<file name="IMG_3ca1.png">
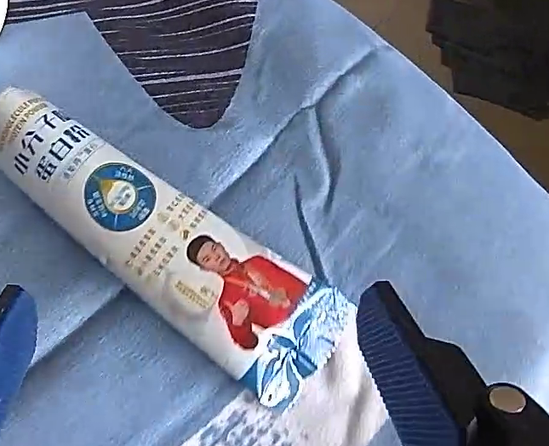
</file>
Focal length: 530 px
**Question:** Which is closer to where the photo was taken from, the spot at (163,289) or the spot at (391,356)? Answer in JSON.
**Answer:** {"result": "spot at (391,356)"}

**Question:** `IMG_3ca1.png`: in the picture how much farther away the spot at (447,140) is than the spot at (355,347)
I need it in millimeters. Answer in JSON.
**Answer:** {"result_mm": 24}

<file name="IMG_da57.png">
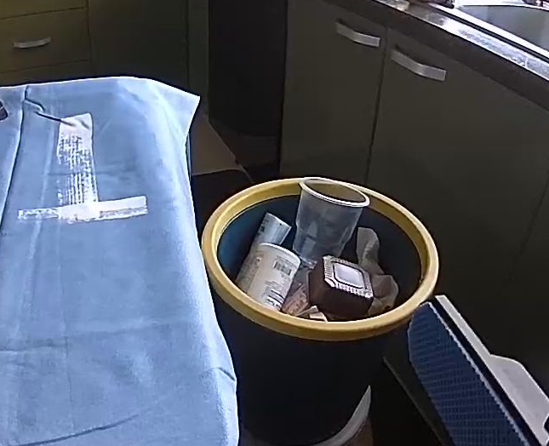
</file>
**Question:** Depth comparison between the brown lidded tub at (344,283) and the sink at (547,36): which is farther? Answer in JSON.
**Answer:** {"result": "sink"}

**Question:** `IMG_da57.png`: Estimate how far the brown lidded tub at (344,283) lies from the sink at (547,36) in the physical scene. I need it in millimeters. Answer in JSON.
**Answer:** {"result_mm": 825}

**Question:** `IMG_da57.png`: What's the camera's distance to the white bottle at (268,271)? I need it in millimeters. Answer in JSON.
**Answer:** {"result_mm": 512}

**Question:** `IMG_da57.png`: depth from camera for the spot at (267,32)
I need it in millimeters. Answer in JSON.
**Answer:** {"result_mm": 1324}

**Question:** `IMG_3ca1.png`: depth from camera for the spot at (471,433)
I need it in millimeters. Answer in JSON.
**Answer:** {"result_mm": 76}

